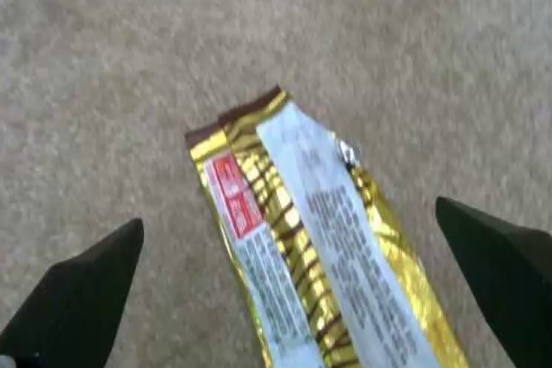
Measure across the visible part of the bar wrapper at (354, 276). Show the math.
Actual size: about 7.0 cm
Opposite edges: (254, 325), (412, 249)
Apparent size = sqrt((412 - 254)^2 + (325 - 249)^2) = 175 px
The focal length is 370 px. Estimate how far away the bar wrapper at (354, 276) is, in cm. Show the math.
Depth = focal length * actual size / apparent size = 370 * 7.0 / 175 = 14.8 cm
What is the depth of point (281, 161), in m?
0.17
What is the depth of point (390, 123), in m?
0.18
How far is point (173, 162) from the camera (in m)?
0.17
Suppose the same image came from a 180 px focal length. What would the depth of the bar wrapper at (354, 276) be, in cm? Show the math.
Depth = focal length * actual size / apparent size = 180 * 7.0 / 175 = 7.2 cm
